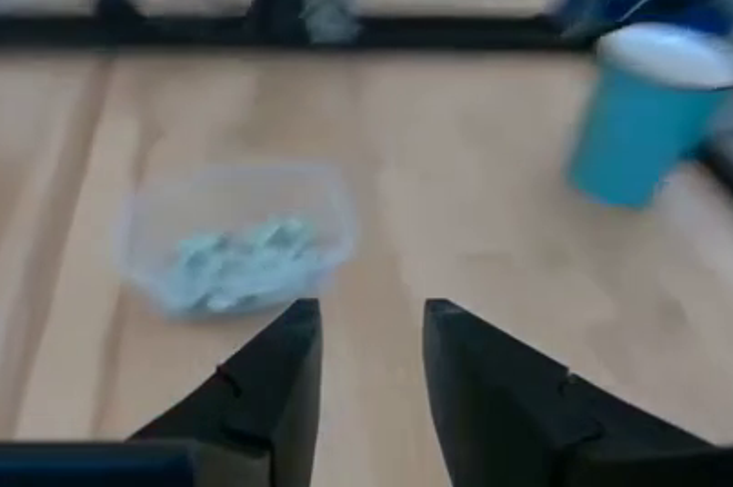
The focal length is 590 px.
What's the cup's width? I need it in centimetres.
Approximately 9 cm.
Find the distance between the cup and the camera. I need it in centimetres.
Approximately 40 cm.
